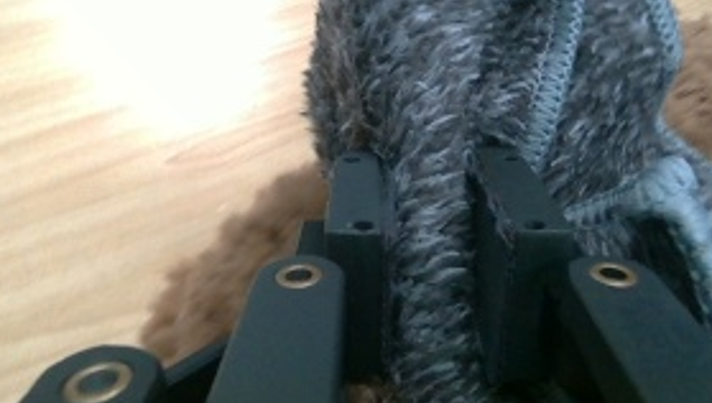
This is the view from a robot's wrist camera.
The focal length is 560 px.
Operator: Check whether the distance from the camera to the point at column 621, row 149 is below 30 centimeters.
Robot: Yes.
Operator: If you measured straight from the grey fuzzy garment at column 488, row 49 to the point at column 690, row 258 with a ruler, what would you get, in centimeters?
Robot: 5.5 centimeters.
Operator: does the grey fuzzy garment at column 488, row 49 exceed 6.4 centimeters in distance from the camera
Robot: Yes.
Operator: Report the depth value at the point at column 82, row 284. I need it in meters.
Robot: 0.228 meters.
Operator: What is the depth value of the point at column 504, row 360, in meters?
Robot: 0.085 meters.
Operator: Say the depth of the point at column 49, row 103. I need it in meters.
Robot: 0.287 meters.
